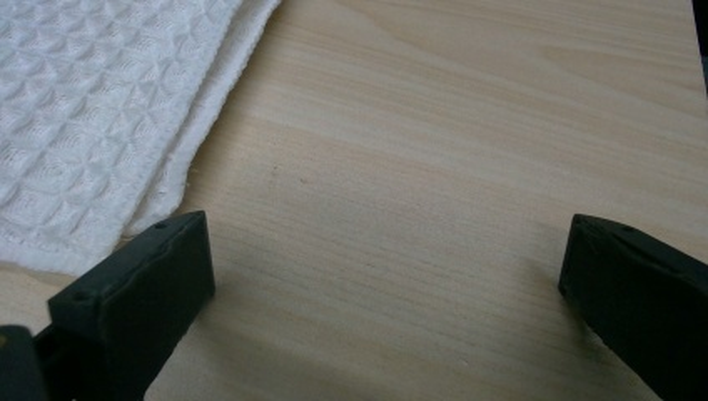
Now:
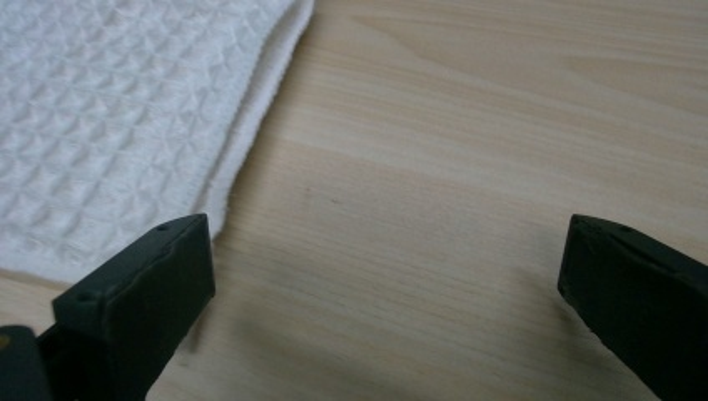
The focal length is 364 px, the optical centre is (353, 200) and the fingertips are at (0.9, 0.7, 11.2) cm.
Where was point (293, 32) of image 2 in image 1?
[266, 6]
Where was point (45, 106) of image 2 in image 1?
out of view
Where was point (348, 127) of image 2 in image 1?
[319, 106]
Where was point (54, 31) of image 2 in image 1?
out of view
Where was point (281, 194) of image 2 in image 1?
[246, 172]
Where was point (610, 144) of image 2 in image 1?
[582, 132]
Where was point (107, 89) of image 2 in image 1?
[59, 54]
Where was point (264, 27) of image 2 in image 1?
out of view
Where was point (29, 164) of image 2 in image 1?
out of view
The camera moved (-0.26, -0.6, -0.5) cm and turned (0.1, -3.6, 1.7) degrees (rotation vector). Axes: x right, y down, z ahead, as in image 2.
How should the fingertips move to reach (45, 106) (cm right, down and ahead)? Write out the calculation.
Same point in image 1: out of view, so can't triangulate
Estimated depth ≈ 14.3 cm
Right of the camera = (x - centre x) * depth / focal length = (45 - 353) * 14.3 / 364 = -12.1 cm
Down from the camera = (y - centre y) * depth / focal length = (106 - 200) * 14.3 / 364 = -3.7 cm
Offset = (right, down, depth) - fingertips = (-12.1, -3.7, 14.3) - (0.9, 0.7, 11.2) = (-13.0, -4.4, 3.1) cm
Between the fingers? no
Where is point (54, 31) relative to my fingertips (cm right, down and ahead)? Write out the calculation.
Same point in image 1: out of view, so can't triangulate
Estimated depth ≈ 16.5 cm
Right of the camera ≈ -13.7 cm
Down from the camera ≈ -7.7 cm
Offset = (right, down, depth) - fingertips = (-13.7, -7.7, 16.5) - (0.9, 0.7, 11.2) = (-14.6, -8.4, 5.3) cm
Between the fingers? no
